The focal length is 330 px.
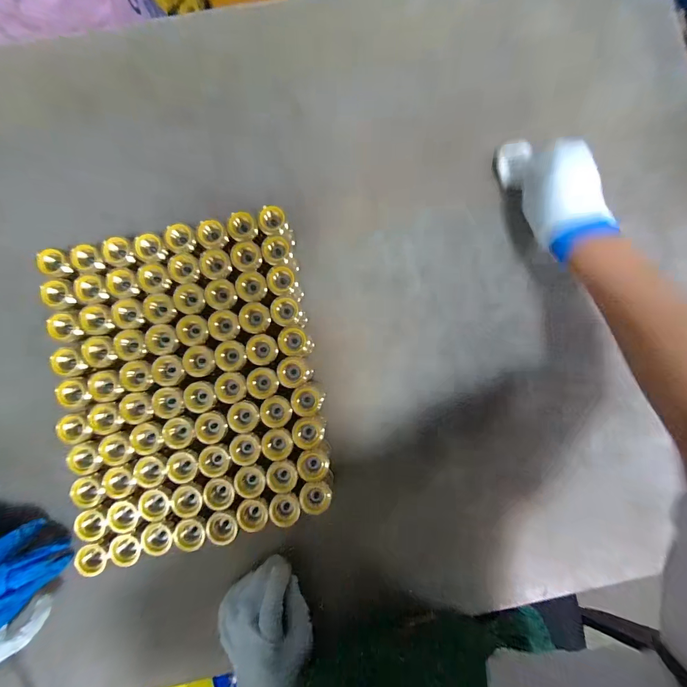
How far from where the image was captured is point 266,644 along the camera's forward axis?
1.057 ft

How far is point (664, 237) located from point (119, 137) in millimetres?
624

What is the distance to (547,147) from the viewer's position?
1.238ft

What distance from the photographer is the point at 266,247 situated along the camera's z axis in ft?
1.126

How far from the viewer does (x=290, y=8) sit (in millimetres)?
357

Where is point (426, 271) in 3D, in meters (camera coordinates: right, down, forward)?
(0.097, -0.085, 0.388)

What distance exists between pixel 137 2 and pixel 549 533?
933 millimetres

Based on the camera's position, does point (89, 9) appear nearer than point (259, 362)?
No

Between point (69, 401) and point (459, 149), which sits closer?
point (69, 401)

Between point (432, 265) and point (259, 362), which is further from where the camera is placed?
point (432, 265)

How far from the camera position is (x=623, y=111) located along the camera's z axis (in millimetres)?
398

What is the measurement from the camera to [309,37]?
36.8 cm

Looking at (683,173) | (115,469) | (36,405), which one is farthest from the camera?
(36,405)

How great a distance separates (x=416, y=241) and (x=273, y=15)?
28.6 cm

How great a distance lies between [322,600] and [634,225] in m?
0.550

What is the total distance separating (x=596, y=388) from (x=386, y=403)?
0.243 metres

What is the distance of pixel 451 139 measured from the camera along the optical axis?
400 millimetres

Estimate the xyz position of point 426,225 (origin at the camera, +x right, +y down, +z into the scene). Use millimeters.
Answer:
(97, -137, 384)

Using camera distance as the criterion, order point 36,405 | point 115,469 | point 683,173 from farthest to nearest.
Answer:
point 36,405, point 683,173, point 115,469

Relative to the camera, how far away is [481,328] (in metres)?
0.397

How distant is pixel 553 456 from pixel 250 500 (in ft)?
1.158

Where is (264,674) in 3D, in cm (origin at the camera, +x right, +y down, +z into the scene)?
(-7.5, 31.4, 31.4)

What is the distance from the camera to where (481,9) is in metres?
0.402
